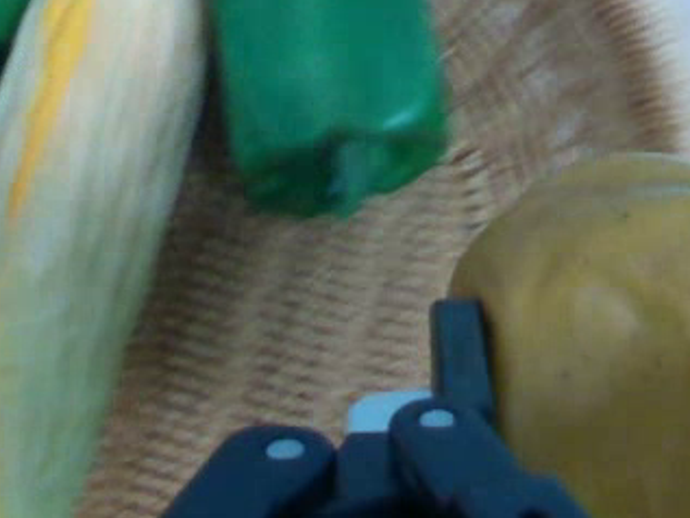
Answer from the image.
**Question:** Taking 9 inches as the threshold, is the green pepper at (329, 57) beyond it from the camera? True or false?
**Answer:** True

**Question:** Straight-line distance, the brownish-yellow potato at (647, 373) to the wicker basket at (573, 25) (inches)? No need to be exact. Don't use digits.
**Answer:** Nine inches

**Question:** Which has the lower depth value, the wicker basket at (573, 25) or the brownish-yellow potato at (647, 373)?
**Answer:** The brownish-yellow potato

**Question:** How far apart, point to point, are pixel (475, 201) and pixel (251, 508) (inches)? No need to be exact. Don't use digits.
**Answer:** Eleven inches

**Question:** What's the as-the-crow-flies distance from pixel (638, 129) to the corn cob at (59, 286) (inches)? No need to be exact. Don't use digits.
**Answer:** Six inches

